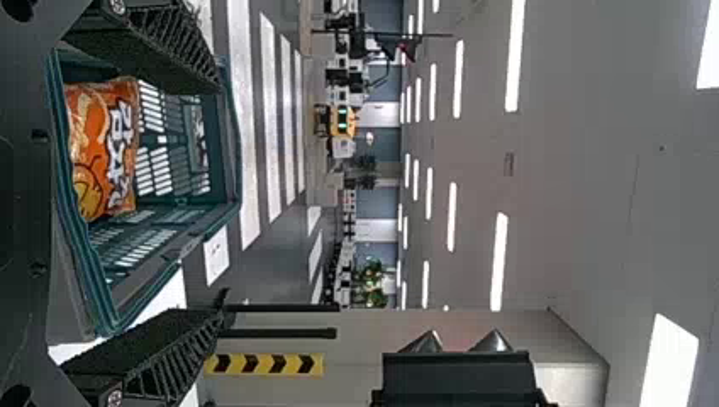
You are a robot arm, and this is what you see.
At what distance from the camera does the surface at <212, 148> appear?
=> 48.9 centimetres
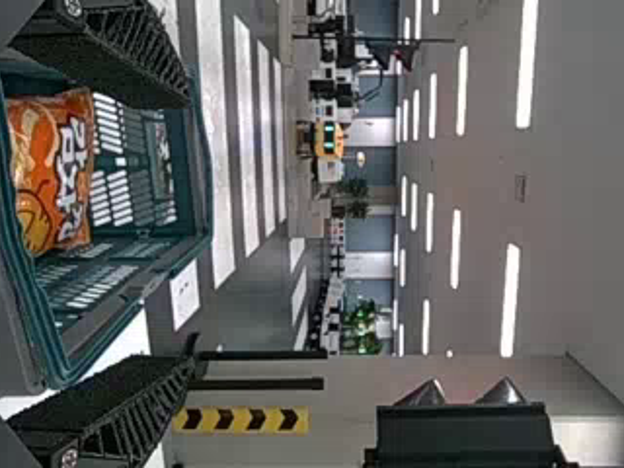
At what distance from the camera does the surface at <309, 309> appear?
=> 927.6 centimetres
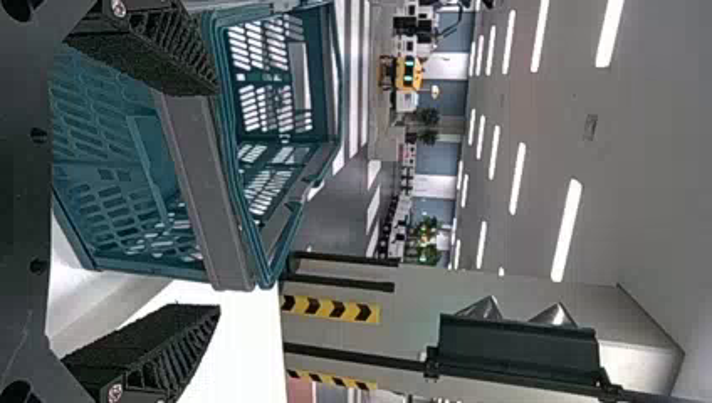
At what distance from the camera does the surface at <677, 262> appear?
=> 233.7 centimetres
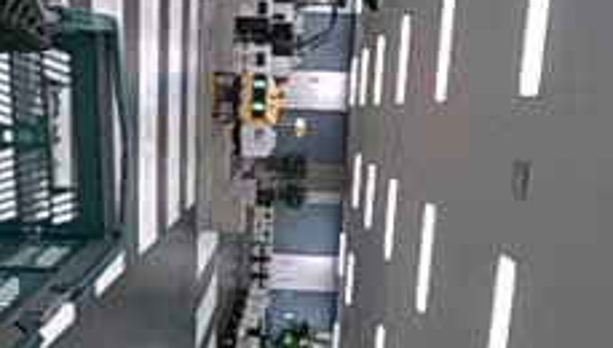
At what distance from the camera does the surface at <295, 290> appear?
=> 1069.4 centimetres
